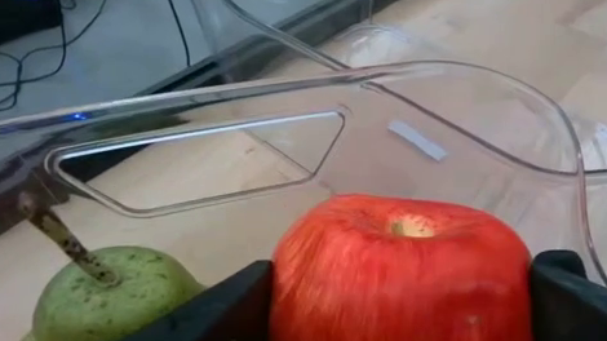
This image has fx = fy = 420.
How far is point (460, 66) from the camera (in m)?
0.292
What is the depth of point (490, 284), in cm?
8.7
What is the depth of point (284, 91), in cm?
26.9
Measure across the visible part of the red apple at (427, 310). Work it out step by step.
Actual size: about 5.7 cm
Edge pixels: (270, 310), (530, 310)
Size in pixels = 530 - 270 = 260 px
